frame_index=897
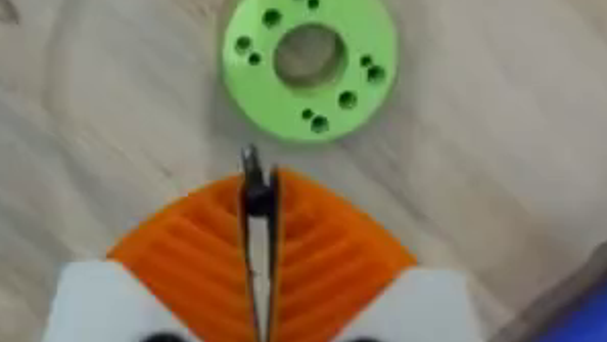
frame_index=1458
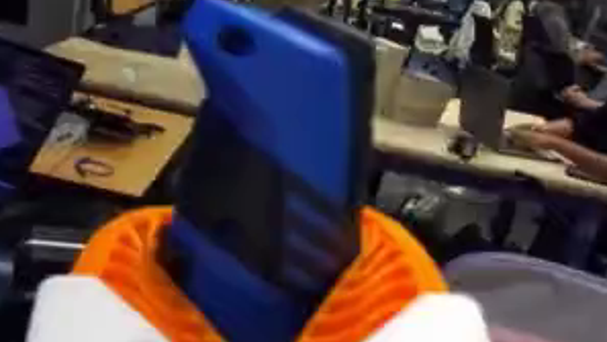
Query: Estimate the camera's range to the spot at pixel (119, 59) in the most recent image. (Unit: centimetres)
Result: 215.9
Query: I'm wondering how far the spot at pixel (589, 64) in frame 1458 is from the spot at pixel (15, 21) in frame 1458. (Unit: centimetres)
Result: 395.5
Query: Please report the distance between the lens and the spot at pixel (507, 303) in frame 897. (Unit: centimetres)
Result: 46.4
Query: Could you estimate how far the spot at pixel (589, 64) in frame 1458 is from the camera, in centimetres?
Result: 477.2
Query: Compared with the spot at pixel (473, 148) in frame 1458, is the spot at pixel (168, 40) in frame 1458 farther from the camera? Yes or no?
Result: yes
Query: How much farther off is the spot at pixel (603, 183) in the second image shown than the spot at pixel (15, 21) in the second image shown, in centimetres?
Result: 58.0
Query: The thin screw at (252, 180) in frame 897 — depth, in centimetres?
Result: 19.0
